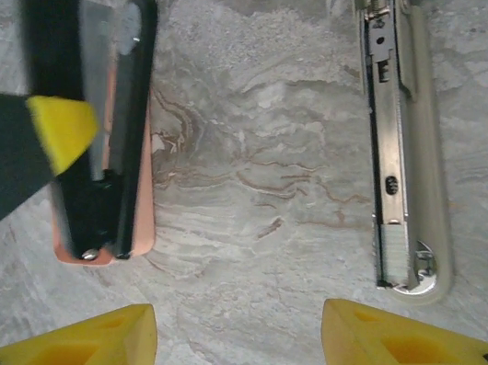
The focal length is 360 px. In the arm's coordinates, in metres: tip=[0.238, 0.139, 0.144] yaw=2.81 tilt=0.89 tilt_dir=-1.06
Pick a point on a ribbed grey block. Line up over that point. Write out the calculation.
Ribbed grey block: at (393, 254)
Spot straight below the gripper: (387, 272)
Error right in the picture ≈ 0.004 m
Error up in the picture ≈ 0.009 m
Picture right, in the arm's axes = (cos(yaw), sin(yaw)) = (cos(2.81), sin(2.81)) = (-0.946, 0.326)
Picture up, in the arm's axes = (-sin(yaw), cos(yaw)) = (-0.326, -0.946)
Move = error right * picture right + error up * picture up = 0.004 * (-0.946, 0.326) + 0.009 * (-0.326, -0.946) = (-0.007, -0.007) m
New position = tip + move = (0.238, 0.139) + (-0.007, -0.007) = (0.231, 0.132) m
Length of the move = sqrt((-0.007)^2 + (-0.007)^2) = 0.010 m
Lined up before the move (within 0.02 m)? 0.010 < 0.02, so yes
